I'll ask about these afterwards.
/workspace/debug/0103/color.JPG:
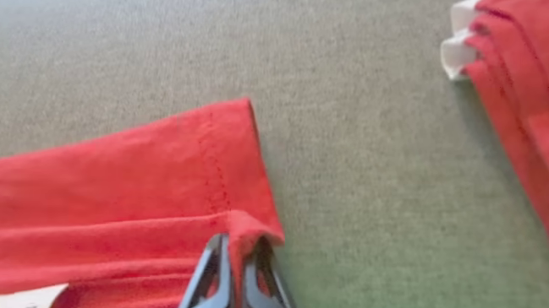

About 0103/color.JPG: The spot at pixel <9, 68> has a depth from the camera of 0.203 metres.
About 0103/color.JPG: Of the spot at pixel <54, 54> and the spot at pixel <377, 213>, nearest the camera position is the spot at pixel <377, 213>.
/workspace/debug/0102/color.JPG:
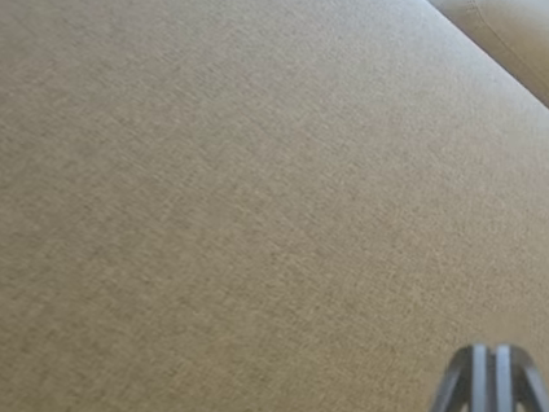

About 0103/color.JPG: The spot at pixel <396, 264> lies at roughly 0.112 metres from the camera.
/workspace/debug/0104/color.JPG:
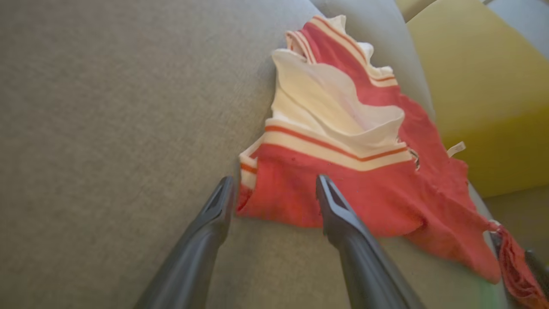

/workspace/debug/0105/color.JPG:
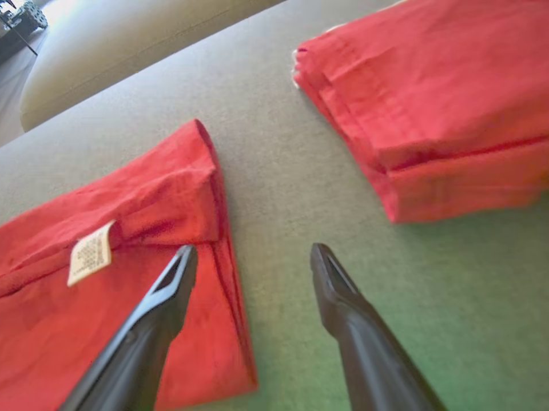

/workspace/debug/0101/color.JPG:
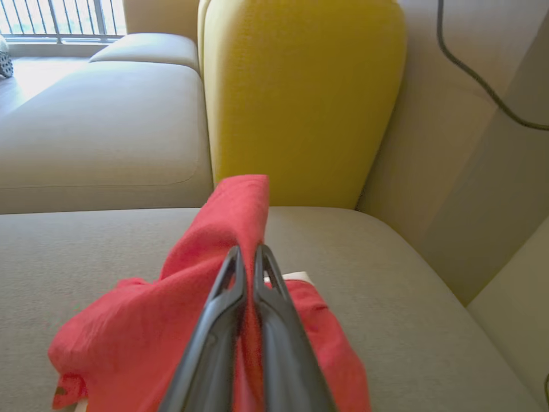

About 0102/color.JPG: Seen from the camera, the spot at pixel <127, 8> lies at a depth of 0.279 metres.
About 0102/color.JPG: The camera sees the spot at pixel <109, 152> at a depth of 0.228 metres.
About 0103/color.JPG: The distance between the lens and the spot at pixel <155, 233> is 0.115 metres.
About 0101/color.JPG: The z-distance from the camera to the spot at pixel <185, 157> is 0.611 metres.
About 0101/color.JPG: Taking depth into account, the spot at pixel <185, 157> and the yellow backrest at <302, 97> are 0.282 metres apart.
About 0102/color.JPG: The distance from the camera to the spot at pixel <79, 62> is 0.248 metres.
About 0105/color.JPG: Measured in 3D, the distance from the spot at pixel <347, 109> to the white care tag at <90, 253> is 0.142 metres.
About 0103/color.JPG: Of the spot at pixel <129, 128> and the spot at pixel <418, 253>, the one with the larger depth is the spot at pixel <129, 128>.
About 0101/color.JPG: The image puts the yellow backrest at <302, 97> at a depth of 0.479 metres.
